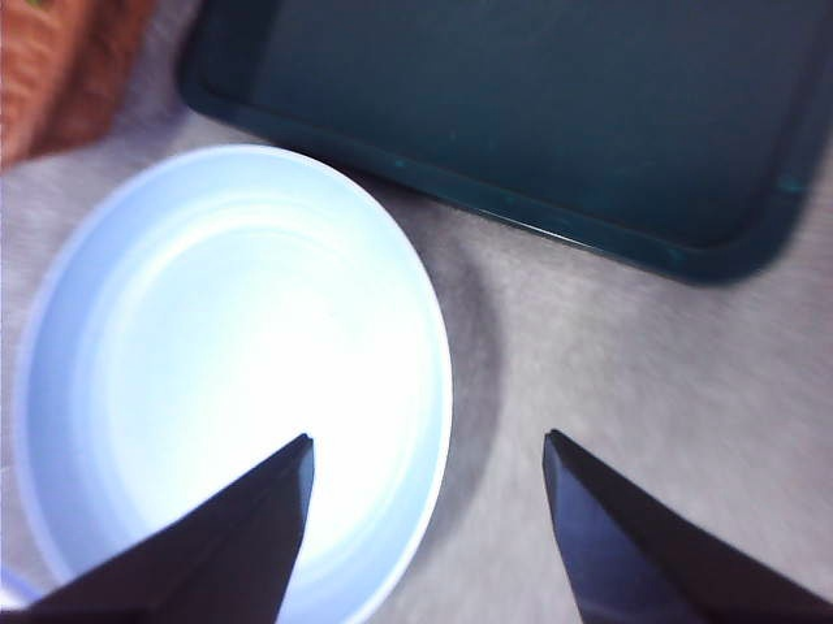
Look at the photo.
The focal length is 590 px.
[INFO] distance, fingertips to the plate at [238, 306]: 6 inches
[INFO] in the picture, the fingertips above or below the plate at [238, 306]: below
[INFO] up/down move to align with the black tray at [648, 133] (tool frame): 2 inches up
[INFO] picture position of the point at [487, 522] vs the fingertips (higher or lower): lower
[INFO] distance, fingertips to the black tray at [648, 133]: 6 inches
